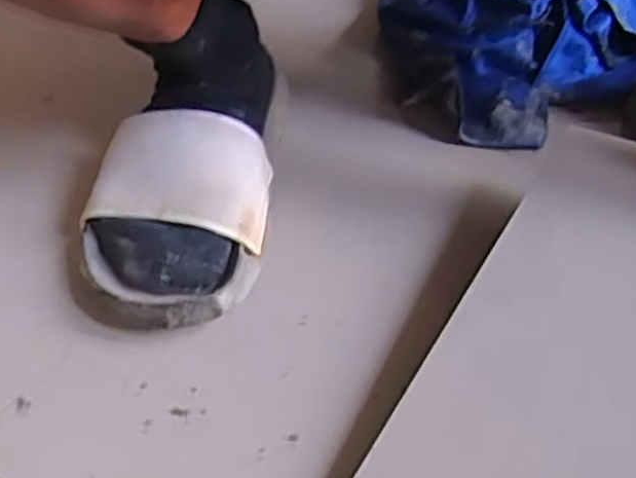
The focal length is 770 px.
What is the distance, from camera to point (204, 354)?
1.373ft

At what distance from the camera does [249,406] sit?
1.296ft

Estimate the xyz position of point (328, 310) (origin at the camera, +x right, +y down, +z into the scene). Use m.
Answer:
(0.006, 0.041, 0.444)

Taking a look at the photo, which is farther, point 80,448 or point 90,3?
point 80,448

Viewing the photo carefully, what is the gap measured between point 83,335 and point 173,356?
5.5 cm

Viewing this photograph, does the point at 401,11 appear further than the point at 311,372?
Yes

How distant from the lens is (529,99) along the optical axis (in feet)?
1.881

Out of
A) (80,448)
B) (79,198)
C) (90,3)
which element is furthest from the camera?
(79,198)

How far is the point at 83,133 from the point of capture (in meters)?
0.573

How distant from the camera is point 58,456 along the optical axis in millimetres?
374

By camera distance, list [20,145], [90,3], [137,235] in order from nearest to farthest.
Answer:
[90,3], [137,235], [20,145]

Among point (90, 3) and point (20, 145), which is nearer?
point (90, 3)

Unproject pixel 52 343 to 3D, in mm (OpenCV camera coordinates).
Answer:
(-148, 58, 425)

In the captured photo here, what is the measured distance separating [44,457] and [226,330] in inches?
4.51

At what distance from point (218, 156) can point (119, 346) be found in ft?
0.406

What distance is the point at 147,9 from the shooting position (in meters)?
0.360

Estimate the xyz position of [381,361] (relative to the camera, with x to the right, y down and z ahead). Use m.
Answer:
(0.034, 0.065, 0.414)

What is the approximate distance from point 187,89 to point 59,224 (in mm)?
123

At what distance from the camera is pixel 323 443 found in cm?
37.7

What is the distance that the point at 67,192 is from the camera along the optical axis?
1.702 ft

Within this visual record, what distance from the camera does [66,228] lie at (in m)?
0.492

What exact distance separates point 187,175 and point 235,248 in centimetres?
5.2

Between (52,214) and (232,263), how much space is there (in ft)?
0.480
